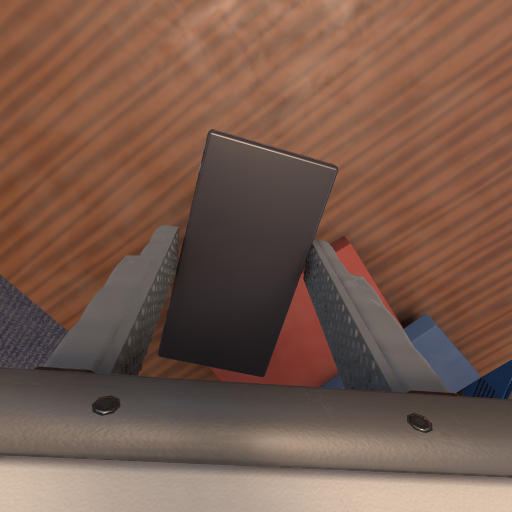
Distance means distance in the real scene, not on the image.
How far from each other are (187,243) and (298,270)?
60 mm

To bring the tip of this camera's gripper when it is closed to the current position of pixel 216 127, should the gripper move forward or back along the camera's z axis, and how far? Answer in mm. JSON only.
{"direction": "forward", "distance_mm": 174}

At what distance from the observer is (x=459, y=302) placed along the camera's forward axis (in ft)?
1.561

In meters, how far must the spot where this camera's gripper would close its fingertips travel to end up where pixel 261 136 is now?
0.217

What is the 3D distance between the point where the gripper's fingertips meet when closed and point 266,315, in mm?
37

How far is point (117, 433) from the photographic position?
63 mm

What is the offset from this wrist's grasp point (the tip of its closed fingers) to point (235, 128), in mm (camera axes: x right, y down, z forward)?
(-14, -127, 176)

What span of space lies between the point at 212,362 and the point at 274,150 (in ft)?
0.408

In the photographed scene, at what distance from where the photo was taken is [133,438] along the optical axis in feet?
0.204

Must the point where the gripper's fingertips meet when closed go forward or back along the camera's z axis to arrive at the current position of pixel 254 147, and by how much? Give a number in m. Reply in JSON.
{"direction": "back", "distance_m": 0.030}

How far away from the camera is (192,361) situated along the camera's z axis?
0.221 m

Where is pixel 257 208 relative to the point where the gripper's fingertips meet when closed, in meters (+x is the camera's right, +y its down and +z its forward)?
(0.008, -0.022, -0.019)

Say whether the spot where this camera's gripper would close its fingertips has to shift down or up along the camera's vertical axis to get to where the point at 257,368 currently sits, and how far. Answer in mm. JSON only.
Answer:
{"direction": "down", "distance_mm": 68}

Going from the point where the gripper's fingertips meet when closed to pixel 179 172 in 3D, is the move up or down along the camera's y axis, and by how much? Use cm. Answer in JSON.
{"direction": "up", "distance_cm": 8.6}

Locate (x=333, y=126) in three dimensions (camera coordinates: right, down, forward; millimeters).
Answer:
(79, -132, 388)

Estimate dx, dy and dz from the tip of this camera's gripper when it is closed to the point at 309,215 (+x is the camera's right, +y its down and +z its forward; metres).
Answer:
(0.034, -0.019, -0.017)

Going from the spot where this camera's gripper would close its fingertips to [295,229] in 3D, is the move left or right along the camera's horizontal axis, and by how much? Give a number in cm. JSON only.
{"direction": "right", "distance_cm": 2.7}

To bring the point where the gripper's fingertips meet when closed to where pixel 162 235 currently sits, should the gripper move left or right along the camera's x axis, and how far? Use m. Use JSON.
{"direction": "left", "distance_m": 0.038}

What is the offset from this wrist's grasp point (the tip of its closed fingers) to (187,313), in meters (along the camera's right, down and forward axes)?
(-0.031, 0.033, 0.001)

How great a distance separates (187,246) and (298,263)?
2.30 inches
